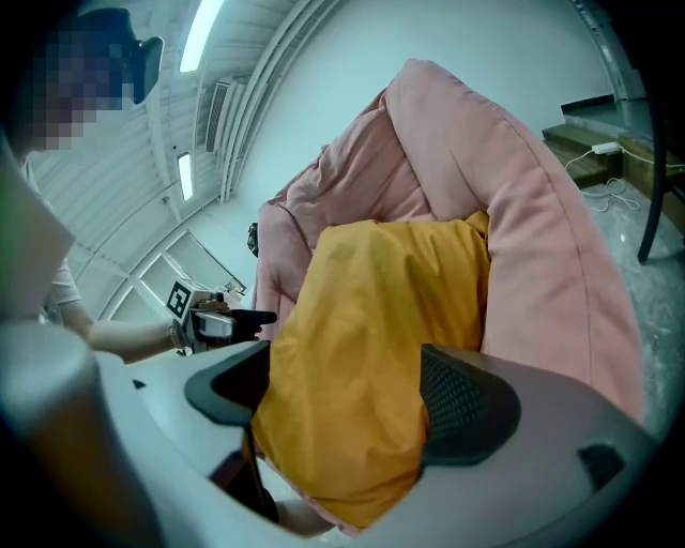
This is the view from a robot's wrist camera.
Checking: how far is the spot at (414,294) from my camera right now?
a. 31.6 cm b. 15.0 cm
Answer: b
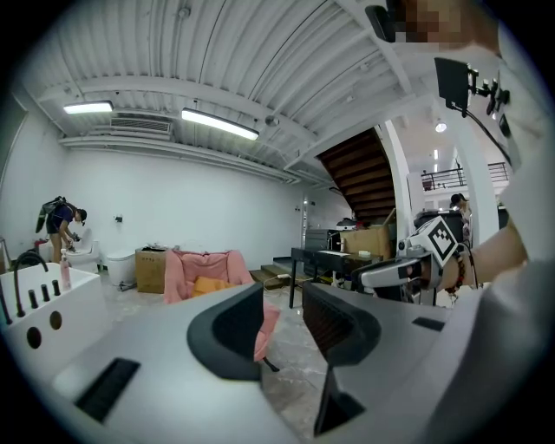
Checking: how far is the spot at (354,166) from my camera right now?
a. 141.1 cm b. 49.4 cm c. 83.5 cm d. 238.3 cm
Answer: d
